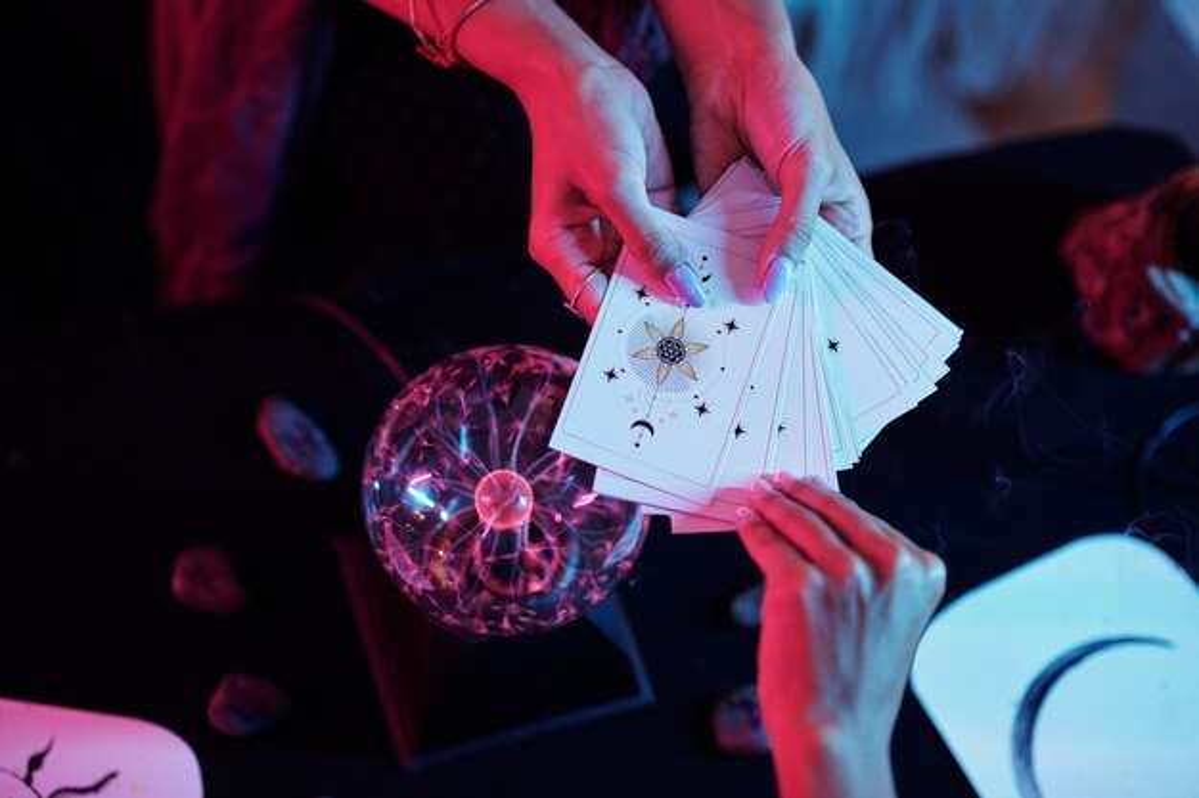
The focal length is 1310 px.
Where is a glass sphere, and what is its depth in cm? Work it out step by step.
Location: (493, 496)
Endpoints: (431, 370), (554, 626)
Span in the image = √((554 - 431)² + (626 - 370)²) = 284 px
Actual span ≈ 13.8 cm
Depth = focal length · actual span / span in the image = 1310 · 13.8 / 284 = 63.7 cm
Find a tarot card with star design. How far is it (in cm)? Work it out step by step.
Location: (669, 370)
Endpoints: (623, 473), (730, 236)
Span in the image = √((730 - 623)² + (473 - 236)²) = 260 px
Actual span ≈ 12.4 cm
Depth = focal length · actual span / span in the image = 1310 · 12.4 / 260 = 62.5 cm
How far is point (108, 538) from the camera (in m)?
0.75
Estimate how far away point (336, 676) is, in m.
0.72
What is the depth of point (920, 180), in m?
0.88
